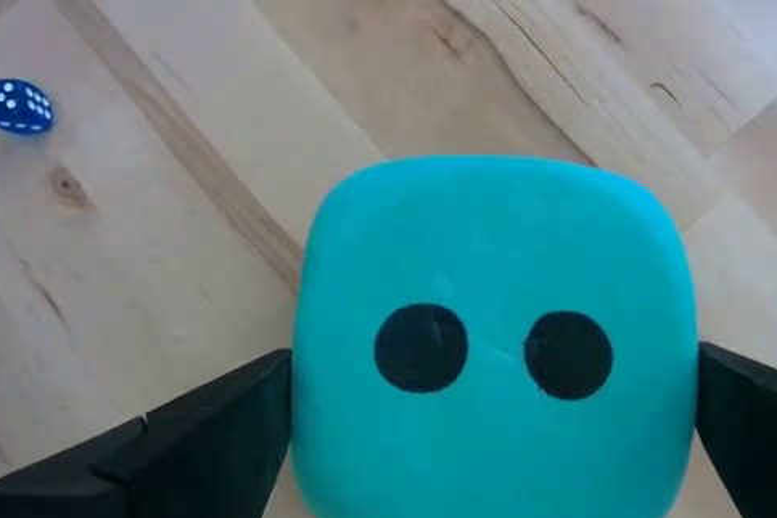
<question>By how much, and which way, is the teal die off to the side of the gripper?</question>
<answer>0.3 cm left</answer>
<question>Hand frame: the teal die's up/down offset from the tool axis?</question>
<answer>0.9 cm up</answer>
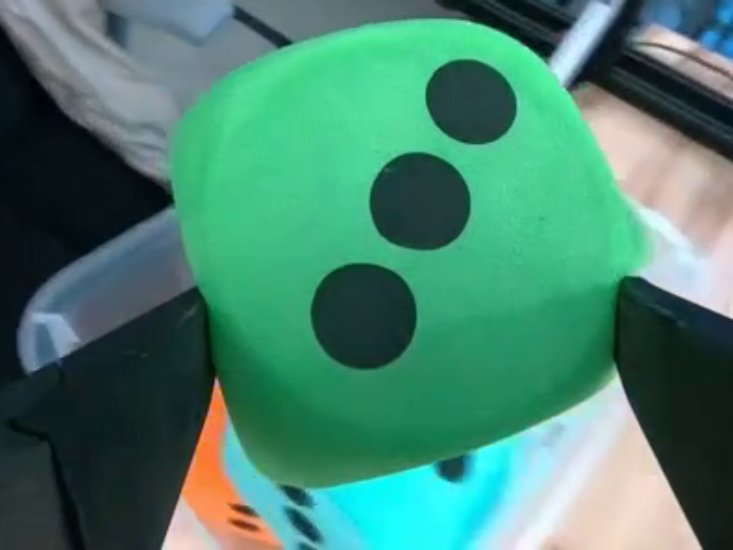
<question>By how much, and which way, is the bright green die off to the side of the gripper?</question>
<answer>0.3 cm left</answer>
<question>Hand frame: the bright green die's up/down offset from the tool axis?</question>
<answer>1.8 cm up</answer>
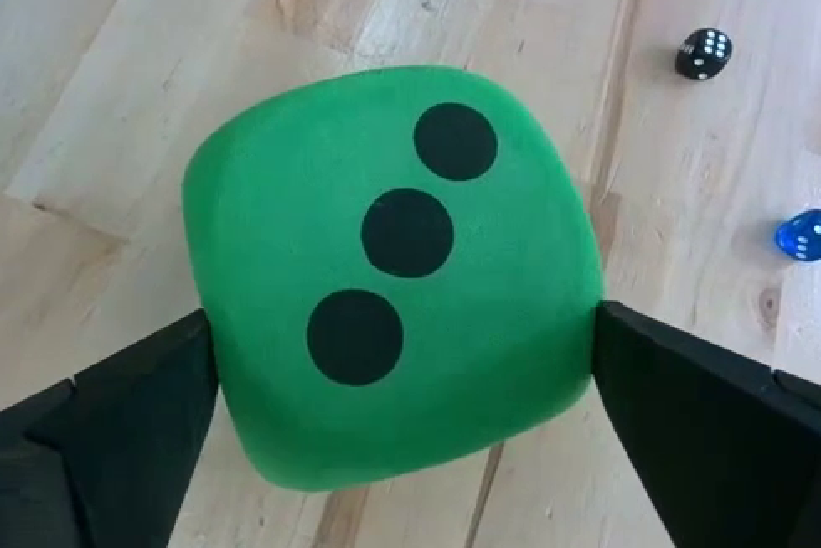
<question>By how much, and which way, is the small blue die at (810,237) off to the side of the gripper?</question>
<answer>14.5 cm right</answer>
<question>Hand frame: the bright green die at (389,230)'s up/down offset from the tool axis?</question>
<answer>2.2 cm up</answer>
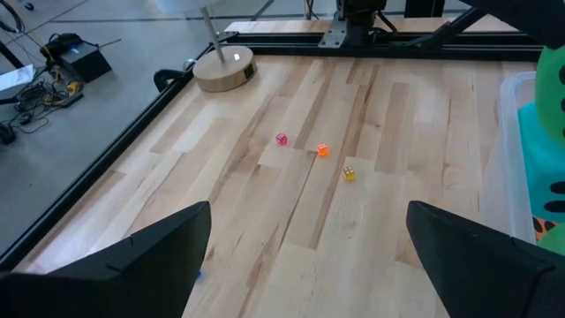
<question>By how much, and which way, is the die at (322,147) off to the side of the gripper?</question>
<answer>4.7 cm right</answer>
